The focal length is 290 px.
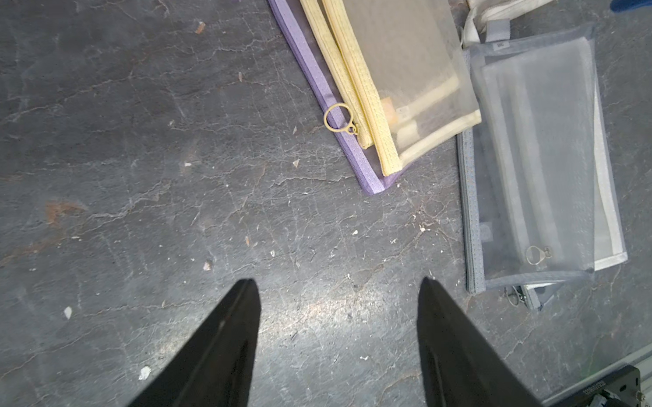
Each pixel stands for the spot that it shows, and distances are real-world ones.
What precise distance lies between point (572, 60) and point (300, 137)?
0.26m

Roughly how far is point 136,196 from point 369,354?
22.1 centimetres

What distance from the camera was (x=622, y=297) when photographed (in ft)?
1.37

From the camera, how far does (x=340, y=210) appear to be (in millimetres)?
250

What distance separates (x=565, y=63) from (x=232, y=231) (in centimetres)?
32.7

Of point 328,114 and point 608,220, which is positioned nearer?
point 328,114

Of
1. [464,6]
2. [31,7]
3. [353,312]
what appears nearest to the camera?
[31,7]

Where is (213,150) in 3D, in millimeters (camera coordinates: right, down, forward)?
(-81, -37, 211)

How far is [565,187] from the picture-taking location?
11.21 inches

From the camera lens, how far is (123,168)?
19.3 centimetres

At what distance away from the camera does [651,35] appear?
1.352 ft

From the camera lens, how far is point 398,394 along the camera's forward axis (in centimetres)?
28.6

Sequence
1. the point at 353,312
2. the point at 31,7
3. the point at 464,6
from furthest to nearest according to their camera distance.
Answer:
the point at 464,6
the point at 353,312
the point at 31,7

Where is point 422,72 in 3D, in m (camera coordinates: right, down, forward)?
(0.090, -0.114, 0.259)

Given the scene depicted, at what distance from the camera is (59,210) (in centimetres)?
18.4

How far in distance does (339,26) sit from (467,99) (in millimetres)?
140

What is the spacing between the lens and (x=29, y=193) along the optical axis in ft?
0.58

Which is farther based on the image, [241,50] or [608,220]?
[608,220]

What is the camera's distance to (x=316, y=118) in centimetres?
23.7

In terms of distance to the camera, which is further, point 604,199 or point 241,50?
point 604,199

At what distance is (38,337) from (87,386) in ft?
0.13

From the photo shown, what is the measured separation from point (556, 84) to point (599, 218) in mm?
133

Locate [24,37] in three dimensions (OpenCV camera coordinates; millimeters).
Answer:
(-177, -92, 169)
